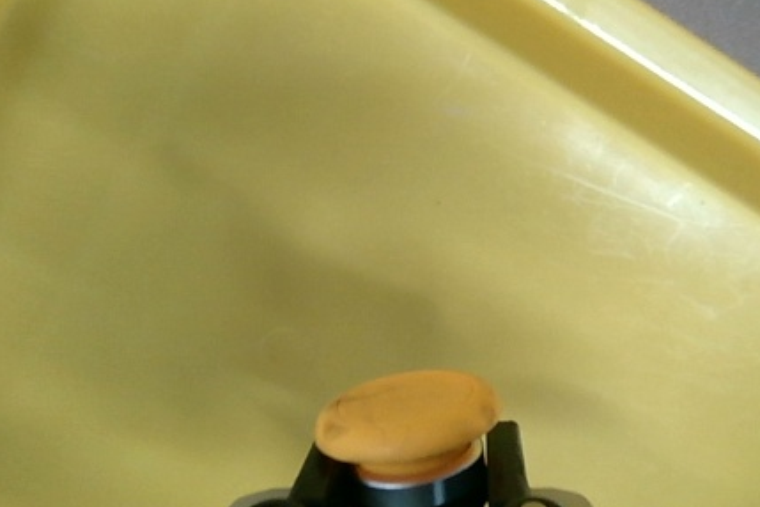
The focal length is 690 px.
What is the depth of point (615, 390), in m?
0.201
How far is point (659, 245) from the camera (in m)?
0.194
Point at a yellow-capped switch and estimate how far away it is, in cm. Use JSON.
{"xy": [410, 429], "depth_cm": 13.0}
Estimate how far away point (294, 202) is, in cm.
19.5
